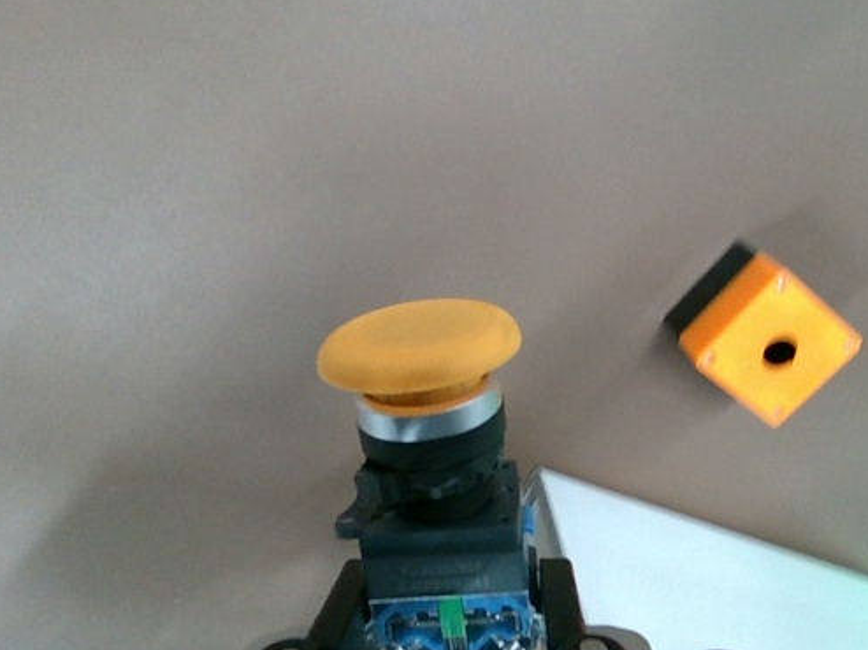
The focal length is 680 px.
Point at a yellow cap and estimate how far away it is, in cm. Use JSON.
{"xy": [420, 348], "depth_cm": 13.2}
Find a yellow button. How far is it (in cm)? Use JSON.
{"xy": [768, 339], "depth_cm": 40.2}
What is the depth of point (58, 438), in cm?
45.3
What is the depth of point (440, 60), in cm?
37.4
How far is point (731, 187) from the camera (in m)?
0.423
